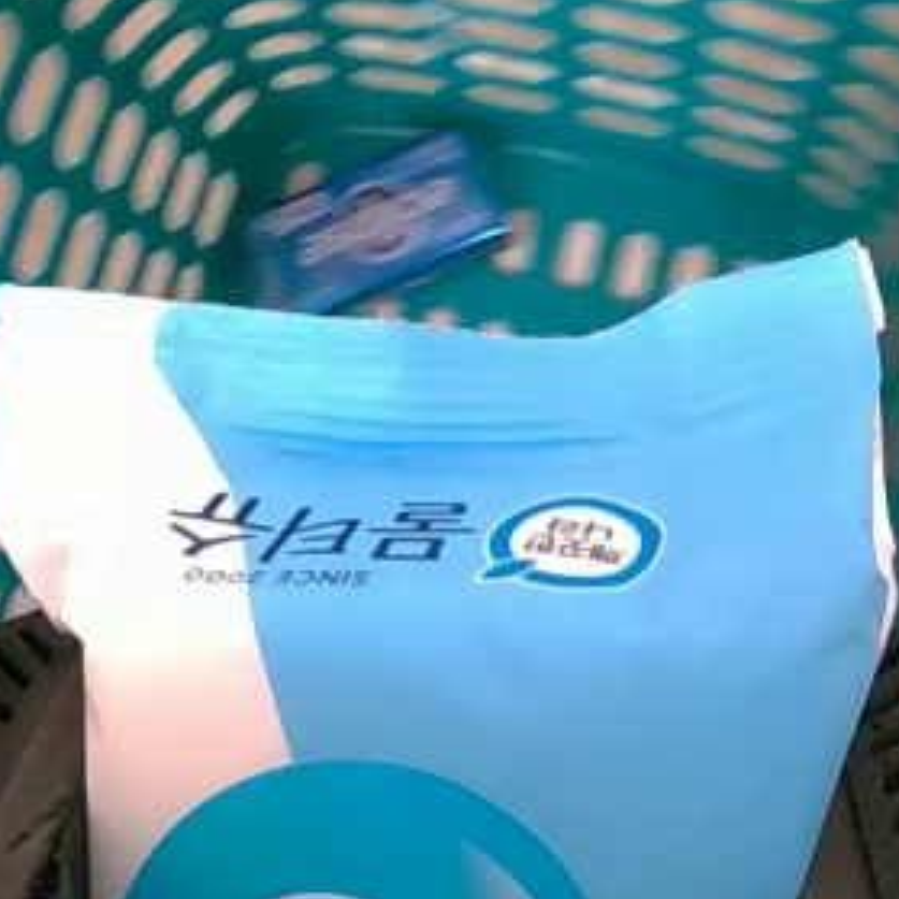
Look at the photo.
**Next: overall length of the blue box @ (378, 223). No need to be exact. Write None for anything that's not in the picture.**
8 centimetres

